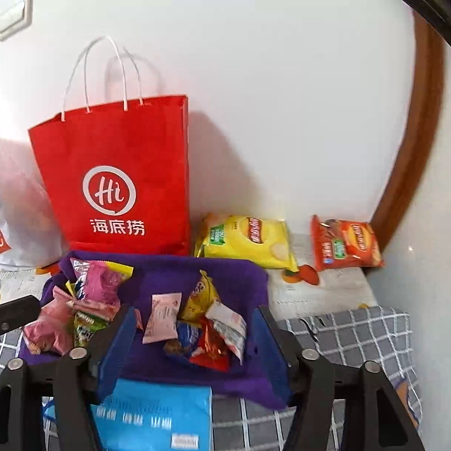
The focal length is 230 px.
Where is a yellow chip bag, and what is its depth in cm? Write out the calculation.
Location: (245, 240)
Edges: (200, 231), (291, 248)
Apparent span = √((291 - 200)² + (248 - 231)²) = 93 px
Real span ≈ 17.3 cm
Distance from the camera = focal length × real span / apparent span = 230 × 17.3 / 93 = 42.8 cm
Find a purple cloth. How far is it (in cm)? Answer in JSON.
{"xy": [238, 280], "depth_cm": 36.0}
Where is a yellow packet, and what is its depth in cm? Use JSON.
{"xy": [201, 299], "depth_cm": 30.4}
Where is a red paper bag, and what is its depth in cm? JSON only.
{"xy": [116, 177], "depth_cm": 28.5}
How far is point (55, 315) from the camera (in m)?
0.26
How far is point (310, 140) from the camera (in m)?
0.34
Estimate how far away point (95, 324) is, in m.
0.26
